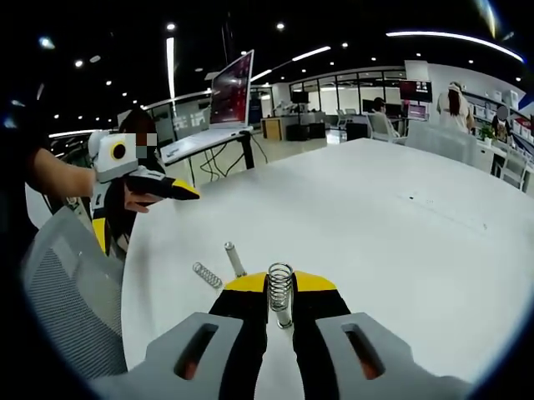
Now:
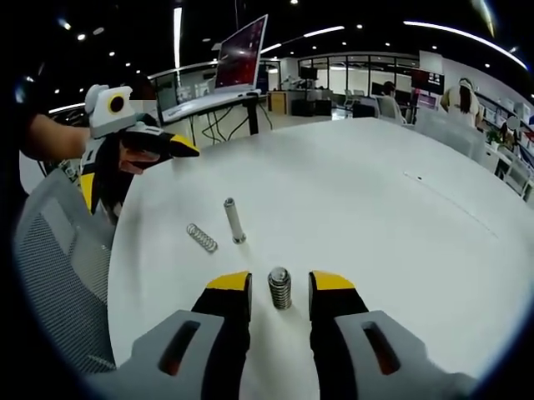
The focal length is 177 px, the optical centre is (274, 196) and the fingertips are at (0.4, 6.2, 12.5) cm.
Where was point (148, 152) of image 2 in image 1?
[151, 195]
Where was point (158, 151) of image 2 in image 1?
[161, 194]
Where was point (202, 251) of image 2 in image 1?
[208, 287]
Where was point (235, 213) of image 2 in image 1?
[236, 255]
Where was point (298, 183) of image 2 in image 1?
[293, 219]
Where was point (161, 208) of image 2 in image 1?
[167, 247]
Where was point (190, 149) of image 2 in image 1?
[191, 193]
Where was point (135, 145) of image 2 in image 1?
[139, 188]
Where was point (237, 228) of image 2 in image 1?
[238, 267]
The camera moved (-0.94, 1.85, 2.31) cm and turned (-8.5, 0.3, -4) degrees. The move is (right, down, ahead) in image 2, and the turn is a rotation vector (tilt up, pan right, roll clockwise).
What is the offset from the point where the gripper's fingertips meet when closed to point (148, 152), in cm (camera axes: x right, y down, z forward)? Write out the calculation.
Match in image 1: (151, 195)
Lens distortion: too large to triangulate
Estimated depth ≈ 21.5 cm
Right of the camera ≈ -19.4 cm
Down from the camera ≈ -6.6 cm
Offset = (right, down, depth) - fingertips = (-19.4, -6.6, 21.5) - (0.4, 6.2, 12.5) = (-19.8, -12.8, 9.0) cm
Would closing now pinch that exact spot? no
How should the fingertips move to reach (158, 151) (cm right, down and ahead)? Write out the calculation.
Match in image 1: (161, 194)
Lens distortion: too large to triangulate
Estimated depth ≈ 21.3 cm
Right of the camera ≈ -17.0 cm
Down from the camera ≈ -6.6 cm
Offset = (right, down, depth) - fingertips = (-17.0, -6.6, 21.3) - (0.4, 6.2, 12.5) = (-17.4, -12.8, 8.8) cm
Would closing now pinch that exact spot? no
